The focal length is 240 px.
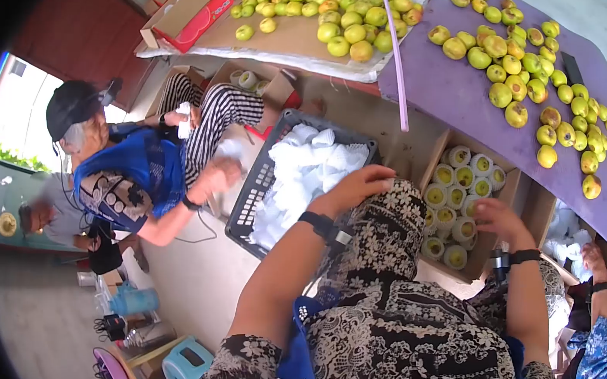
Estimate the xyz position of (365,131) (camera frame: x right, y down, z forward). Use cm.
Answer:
(25.2, -24.4, 95.1)

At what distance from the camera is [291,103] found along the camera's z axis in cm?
102.5

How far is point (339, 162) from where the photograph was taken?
72.3 cm

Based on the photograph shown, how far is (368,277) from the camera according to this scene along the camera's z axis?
40.7 centimetres

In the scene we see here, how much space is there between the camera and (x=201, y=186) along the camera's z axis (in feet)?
2.018

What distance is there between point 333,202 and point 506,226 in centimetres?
37.1

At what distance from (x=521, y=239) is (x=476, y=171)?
0.381 m

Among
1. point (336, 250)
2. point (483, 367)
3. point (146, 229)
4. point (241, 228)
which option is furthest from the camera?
point (241, 228)

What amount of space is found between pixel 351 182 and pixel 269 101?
66.3 cm

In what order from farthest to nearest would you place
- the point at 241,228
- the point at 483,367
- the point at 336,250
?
the point at 241,228
the point at 336,250
the point at 483,367

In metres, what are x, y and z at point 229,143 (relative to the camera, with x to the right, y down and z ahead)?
(-0.220, -0.134, 0.670)

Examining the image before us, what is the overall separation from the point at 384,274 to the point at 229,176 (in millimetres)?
465

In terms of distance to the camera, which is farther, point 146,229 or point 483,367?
point 146,229

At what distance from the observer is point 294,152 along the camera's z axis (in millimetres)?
799

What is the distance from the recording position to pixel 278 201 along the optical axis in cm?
87.0

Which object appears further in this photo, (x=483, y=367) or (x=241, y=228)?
(x=241, y=228)

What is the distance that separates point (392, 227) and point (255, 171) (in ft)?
1.675

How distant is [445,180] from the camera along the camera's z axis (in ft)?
2.186

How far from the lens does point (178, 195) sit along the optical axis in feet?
2.555

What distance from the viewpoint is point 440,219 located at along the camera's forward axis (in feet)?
2.195

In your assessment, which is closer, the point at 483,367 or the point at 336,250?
the point at 483,367

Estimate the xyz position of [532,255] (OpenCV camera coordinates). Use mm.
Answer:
(438, 121, 284)

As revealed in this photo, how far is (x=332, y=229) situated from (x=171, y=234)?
1.682 ft
